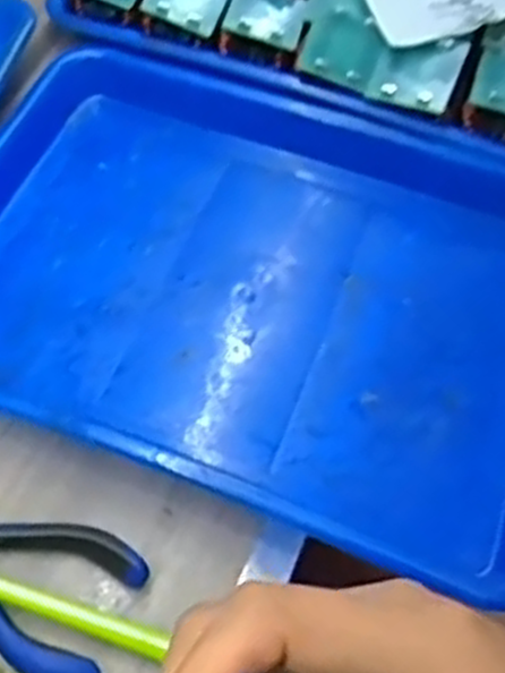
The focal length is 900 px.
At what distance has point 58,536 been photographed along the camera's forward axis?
0.386 meters

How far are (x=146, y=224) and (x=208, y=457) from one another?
15.7cm

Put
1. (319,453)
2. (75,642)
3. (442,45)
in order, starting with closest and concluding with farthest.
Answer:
1. (75,642)
2. (319,453)
3. (442,45)

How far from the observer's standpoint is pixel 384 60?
541 mm

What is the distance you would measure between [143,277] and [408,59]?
0.207 m

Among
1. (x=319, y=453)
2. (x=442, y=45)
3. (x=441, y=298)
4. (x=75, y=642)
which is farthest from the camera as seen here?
(x=442, y=45)

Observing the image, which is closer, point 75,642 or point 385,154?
point 75,642

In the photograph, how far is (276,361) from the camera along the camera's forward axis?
18.06 inches

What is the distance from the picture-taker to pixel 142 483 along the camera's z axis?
0.415m

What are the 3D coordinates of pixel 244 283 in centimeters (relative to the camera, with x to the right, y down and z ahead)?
(-0.5, -2.8, 48.8)

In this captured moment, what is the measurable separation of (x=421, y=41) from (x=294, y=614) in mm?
441

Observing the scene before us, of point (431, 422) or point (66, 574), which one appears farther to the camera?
point (431, 422)

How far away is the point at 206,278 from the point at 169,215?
5.0 cm

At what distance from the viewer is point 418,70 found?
1.759 ft

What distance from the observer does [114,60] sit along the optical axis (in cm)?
53.9

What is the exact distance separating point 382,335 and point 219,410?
0.317ft

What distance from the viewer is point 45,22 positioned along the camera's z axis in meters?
0.587

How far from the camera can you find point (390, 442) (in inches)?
17.32

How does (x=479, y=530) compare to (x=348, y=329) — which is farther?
(x=348, y=329)

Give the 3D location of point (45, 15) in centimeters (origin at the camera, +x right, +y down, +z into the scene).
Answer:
(-13.9, -21.6, 58.9)

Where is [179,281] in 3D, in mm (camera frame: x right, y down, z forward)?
(-40, -30, 490)

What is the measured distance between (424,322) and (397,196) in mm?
89

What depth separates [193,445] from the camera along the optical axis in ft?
1.384
